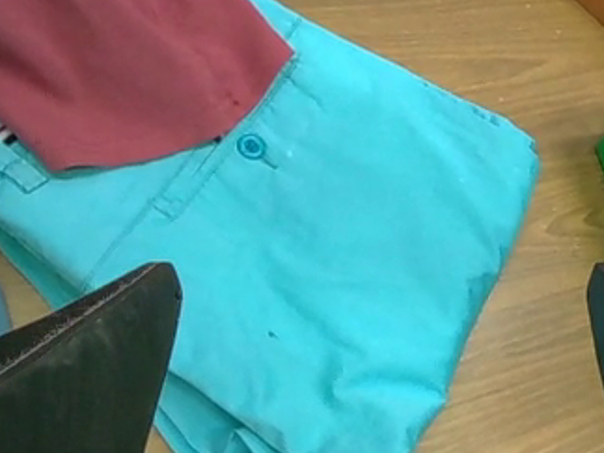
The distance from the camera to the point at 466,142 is 46.8 centimetres.
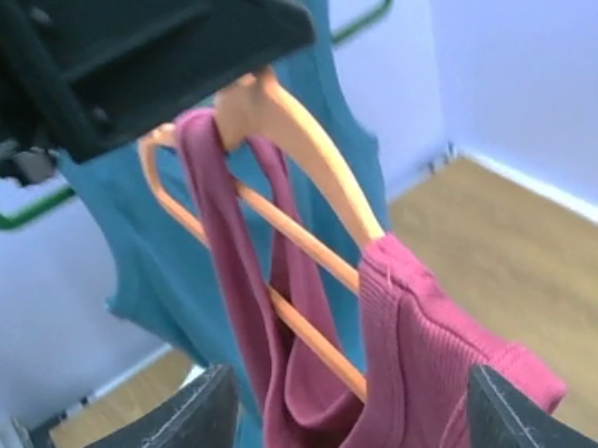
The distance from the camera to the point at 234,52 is 21.8 centimetres.
